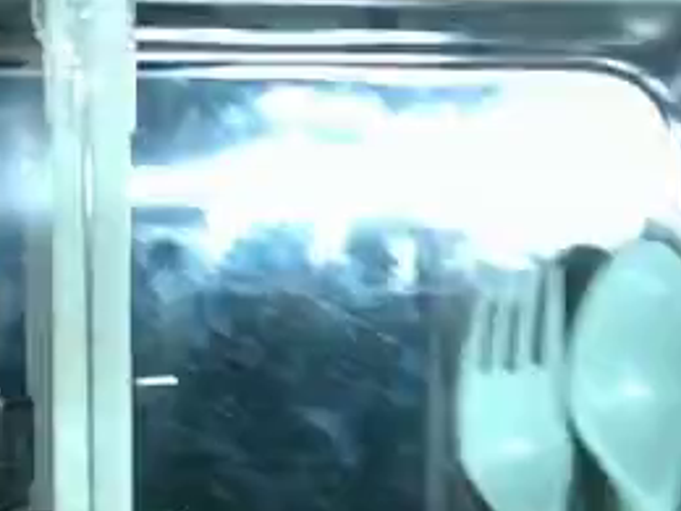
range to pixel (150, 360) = 8 inches
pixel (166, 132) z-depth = 8 inches
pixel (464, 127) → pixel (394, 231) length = 1 inch
